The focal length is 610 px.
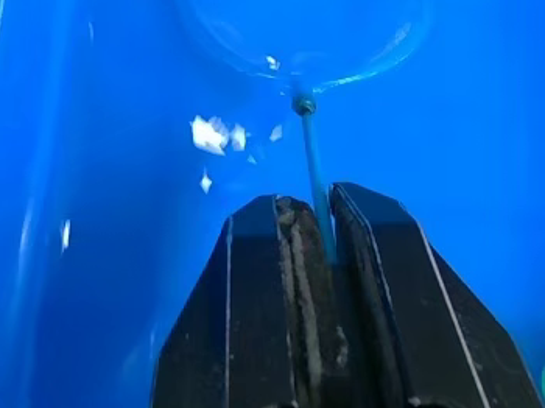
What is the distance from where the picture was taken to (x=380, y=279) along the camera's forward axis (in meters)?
0.067

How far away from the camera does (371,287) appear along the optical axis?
0.225 ft

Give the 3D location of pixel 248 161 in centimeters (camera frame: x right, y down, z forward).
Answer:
(-0.6, -1.0, 14.4)

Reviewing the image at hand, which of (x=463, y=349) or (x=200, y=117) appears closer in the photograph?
(x=463, y=349)

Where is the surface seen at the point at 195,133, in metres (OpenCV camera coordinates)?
(-0.018, -0.017, 0.142)

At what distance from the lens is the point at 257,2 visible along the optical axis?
0.494ft

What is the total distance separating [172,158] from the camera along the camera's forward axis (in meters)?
0.139

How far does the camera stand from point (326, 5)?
0.157 m

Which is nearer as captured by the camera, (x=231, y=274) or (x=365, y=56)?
(x=231, y=274)

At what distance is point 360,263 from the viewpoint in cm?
7.3

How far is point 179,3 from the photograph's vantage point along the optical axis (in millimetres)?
144

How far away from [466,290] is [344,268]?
0.051 ft

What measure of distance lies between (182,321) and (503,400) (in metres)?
0.032

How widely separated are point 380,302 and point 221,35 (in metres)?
0.099

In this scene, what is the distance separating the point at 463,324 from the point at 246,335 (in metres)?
0.022

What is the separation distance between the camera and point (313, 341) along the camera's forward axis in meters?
0.065
